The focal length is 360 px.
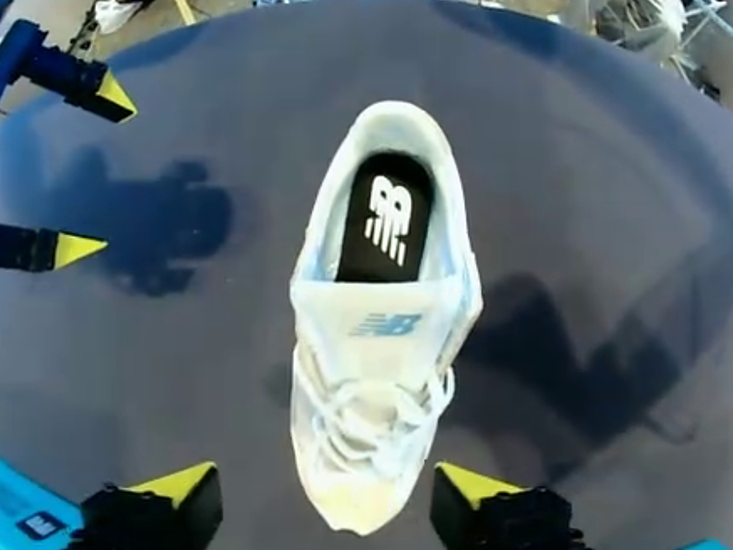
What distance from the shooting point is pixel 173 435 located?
26.9cm

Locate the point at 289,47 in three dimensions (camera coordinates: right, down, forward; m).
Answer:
(-0.074, -0.253, 0.325)

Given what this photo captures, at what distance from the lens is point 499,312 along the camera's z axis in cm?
27.1

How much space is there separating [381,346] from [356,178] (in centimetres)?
13.4

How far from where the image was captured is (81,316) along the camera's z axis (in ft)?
0.964

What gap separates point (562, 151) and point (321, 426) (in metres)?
0.318

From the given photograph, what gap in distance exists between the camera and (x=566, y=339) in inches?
10.40

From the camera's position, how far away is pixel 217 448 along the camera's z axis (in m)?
0.265

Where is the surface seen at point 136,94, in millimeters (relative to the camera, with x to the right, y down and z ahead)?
(-272, -242, 334)

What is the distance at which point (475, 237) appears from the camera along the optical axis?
28.2 centimetres

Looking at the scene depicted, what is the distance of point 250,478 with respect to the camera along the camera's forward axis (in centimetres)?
25.9

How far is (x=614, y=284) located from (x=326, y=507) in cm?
30.6

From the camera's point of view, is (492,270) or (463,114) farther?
(463,114)

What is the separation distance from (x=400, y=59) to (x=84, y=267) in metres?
0.400

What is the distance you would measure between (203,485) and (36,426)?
0.451 meters

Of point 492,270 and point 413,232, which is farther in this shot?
point 492,270

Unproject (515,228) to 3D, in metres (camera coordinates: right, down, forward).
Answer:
(0.126, -0.042, 0.281)

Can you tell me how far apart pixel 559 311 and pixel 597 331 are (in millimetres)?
46

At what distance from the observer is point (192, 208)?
11.85 inches

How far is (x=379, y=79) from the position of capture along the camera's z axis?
311 millimetres

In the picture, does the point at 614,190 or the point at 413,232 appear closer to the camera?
the point at 413,232
